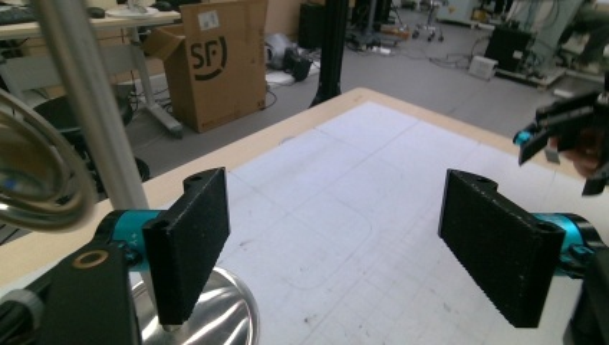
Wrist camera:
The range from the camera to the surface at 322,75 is 153 cm.
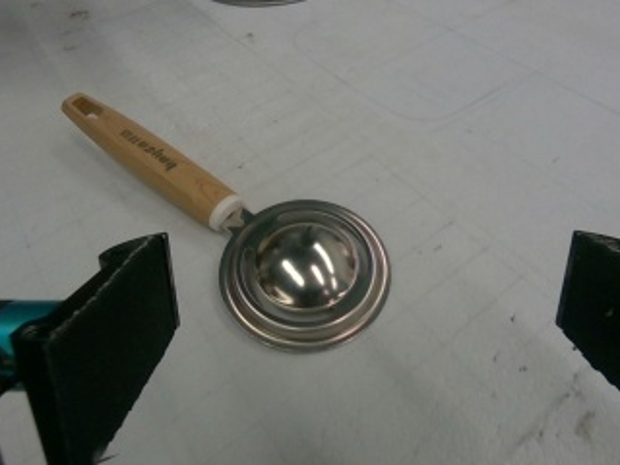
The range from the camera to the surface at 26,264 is 20 cm.
